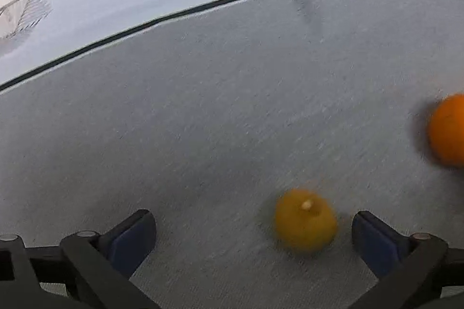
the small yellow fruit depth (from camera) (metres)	0.138
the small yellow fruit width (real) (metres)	0.027
